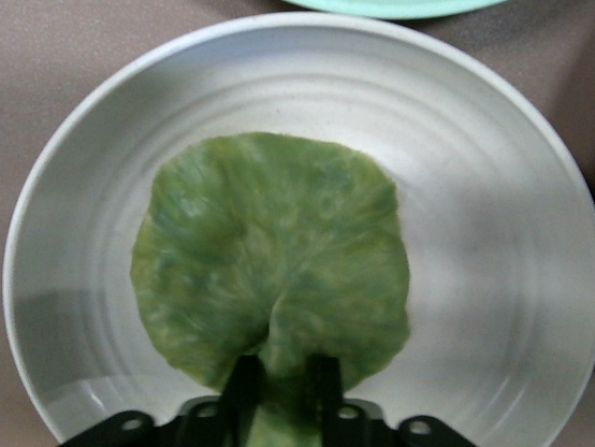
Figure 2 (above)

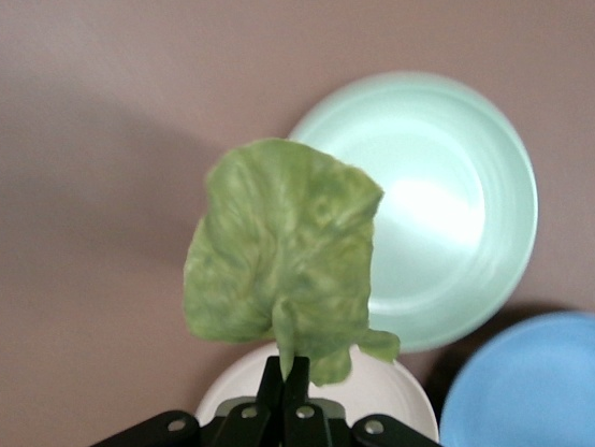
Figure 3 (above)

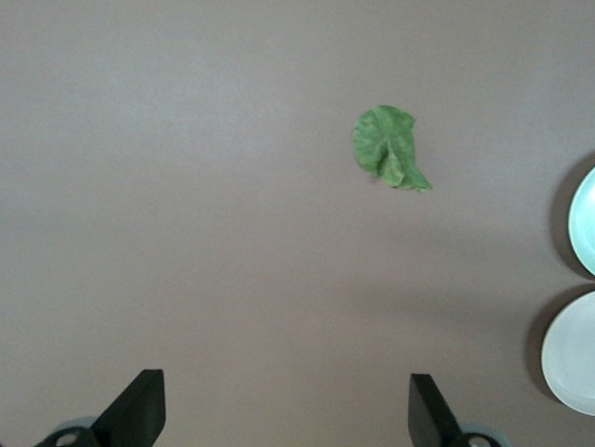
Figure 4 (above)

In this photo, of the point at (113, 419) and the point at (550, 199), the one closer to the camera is the point at (113, 419).
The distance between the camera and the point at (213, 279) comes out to 62.1 centimetres.
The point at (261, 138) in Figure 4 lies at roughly 58.7 centimetres from the camera.
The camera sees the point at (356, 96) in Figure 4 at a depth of 57.0 centimetres.
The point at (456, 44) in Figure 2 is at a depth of 13.2 centimetres.
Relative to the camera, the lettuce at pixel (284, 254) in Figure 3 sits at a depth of 13.4 centimetres.
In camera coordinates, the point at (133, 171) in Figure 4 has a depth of 60.7 centimetres.
